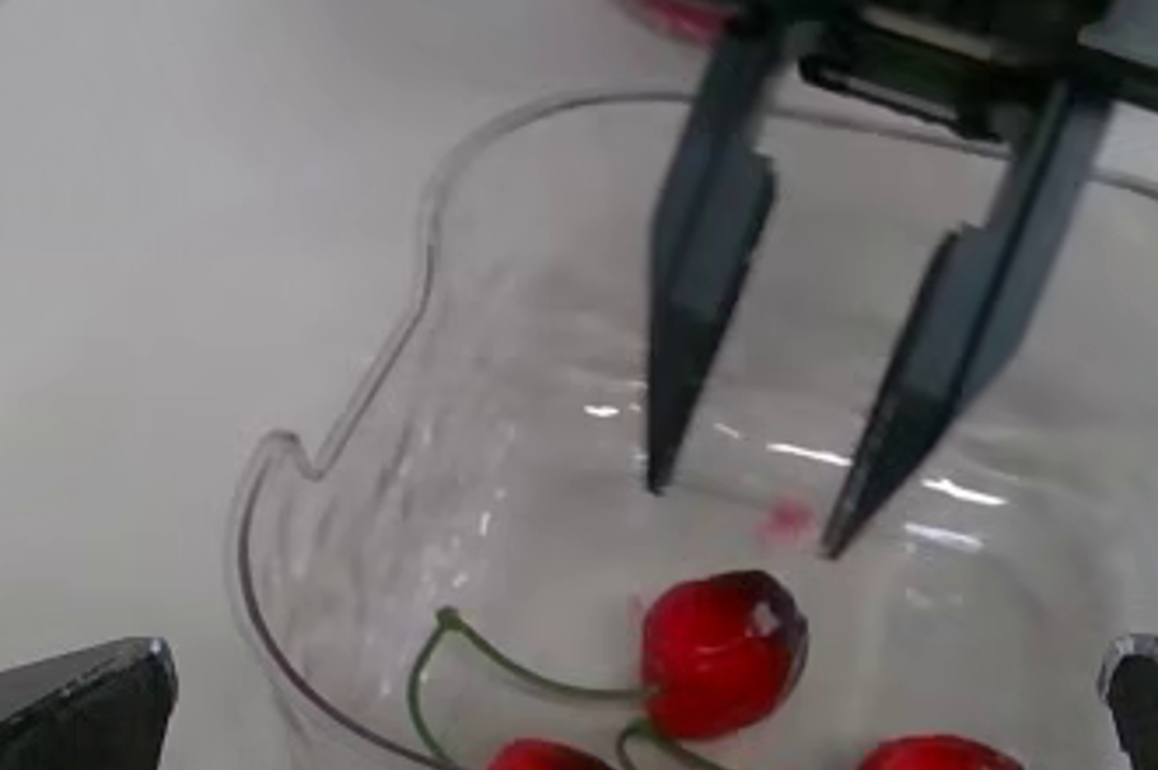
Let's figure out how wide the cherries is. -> 2.8 cm
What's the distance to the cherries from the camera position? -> 23.1 cm
